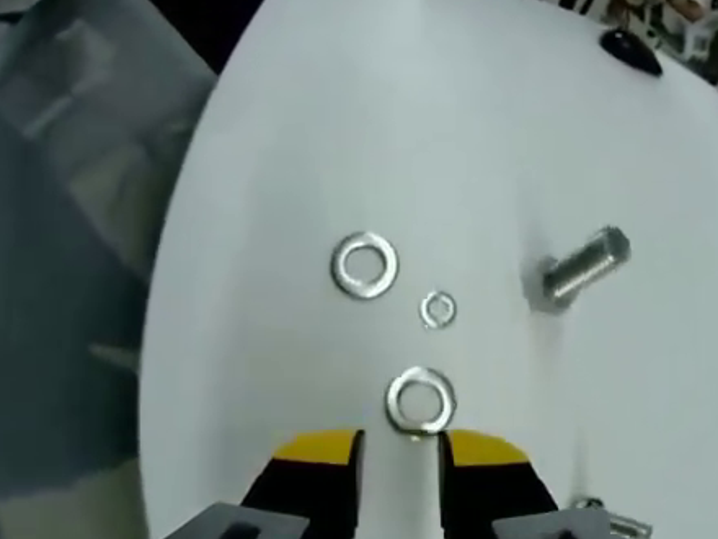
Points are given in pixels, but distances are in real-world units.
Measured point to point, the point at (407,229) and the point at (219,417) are 5.6 inches apart.
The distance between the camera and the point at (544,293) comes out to 6.7 inches.
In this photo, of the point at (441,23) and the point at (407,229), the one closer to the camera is the point at (407,229).
